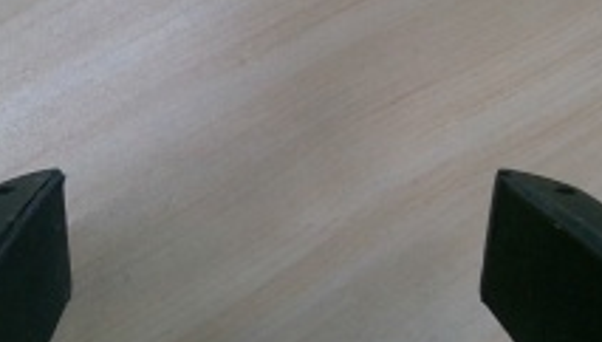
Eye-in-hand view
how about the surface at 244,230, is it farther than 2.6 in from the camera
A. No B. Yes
B. Yes
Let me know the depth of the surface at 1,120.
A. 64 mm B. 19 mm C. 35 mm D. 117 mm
D. 117 mm
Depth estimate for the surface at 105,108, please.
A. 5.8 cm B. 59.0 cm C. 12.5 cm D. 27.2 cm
C. 12.5 cm
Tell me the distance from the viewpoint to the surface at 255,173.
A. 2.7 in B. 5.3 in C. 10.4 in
B. 5.3 in
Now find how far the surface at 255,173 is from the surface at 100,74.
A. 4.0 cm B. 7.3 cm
A. 4.0 cm
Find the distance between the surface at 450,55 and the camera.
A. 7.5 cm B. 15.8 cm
B. 15.8 cm
